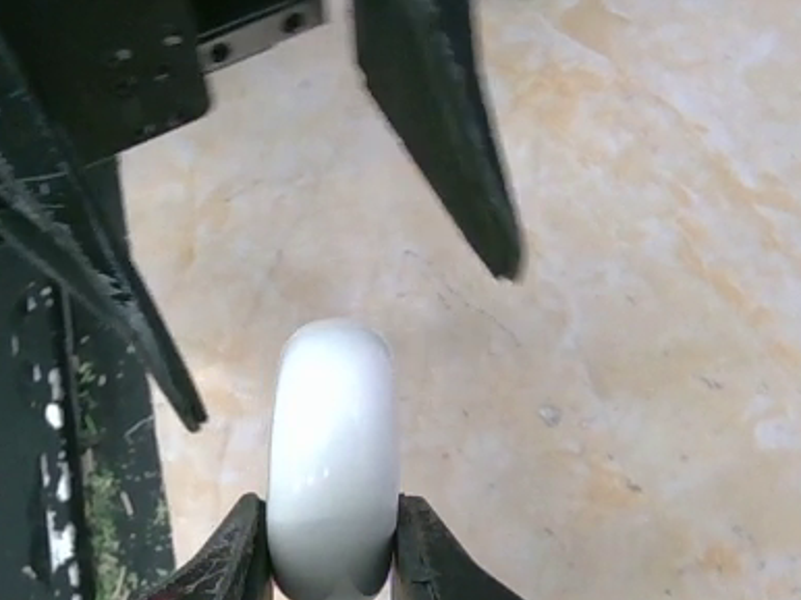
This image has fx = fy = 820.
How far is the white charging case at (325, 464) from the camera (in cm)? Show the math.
Real size ≈ 1.9 cm
Edges: (268, 463), (399, 467)
Apparent size = √((399 − 268)² + (467 − 463)²) = 131 px
Distance from the camera = focal length × real size / apparent size = 820 × 1.9 / 131 = 11.9 cm
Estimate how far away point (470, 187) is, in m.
0.17
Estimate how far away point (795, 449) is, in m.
0.31
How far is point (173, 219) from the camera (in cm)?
39.1
